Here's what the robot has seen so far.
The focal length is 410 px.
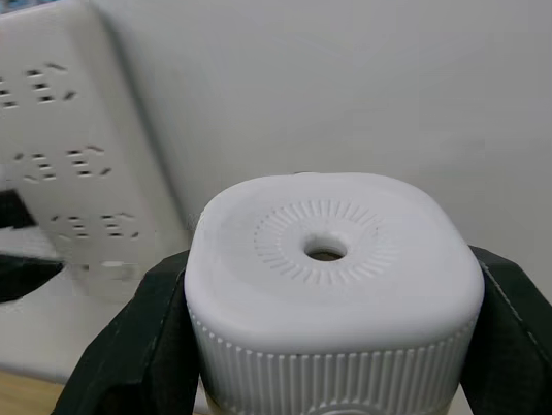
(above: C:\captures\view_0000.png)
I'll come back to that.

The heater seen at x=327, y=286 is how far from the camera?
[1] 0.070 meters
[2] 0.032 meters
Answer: 1
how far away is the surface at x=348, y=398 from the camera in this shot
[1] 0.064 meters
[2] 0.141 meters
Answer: 1
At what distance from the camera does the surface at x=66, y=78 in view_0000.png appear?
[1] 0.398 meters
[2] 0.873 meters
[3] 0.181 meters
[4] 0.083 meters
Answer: 3
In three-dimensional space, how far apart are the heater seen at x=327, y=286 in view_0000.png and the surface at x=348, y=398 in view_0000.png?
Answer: 0.018 meters.
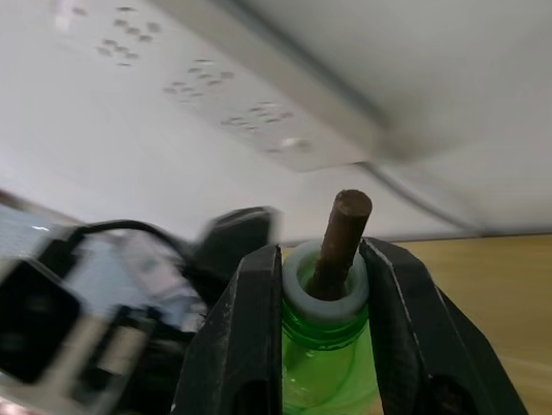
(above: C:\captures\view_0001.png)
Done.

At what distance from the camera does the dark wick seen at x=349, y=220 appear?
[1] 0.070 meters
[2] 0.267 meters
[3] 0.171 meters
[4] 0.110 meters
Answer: 1
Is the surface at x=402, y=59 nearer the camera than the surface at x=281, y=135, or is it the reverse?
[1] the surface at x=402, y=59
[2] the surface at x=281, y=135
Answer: 1
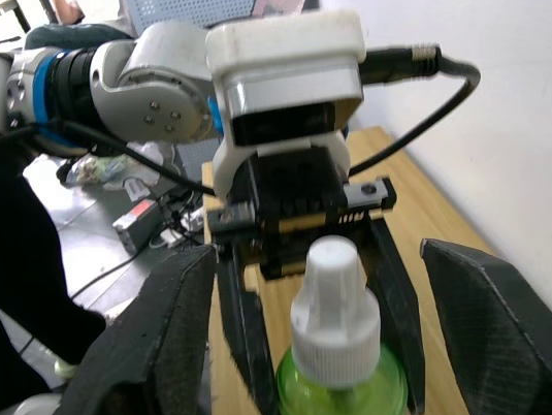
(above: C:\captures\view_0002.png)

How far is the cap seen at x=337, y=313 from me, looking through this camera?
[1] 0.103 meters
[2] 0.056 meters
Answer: 1
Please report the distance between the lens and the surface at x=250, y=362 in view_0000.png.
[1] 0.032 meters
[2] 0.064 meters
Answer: 2
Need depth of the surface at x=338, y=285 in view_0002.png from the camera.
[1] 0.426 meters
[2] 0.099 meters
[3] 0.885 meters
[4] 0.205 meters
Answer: 2
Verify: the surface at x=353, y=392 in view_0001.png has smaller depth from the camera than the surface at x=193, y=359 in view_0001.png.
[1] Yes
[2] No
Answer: 2
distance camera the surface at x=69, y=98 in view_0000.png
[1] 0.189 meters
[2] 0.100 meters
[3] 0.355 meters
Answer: 1
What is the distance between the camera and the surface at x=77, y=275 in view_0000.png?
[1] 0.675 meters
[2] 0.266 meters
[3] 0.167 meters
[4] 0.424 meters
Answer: 2
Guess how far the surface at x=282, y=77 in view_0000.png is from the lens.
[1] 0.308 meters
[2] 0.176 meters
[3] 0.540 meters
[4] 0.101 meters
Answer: 2
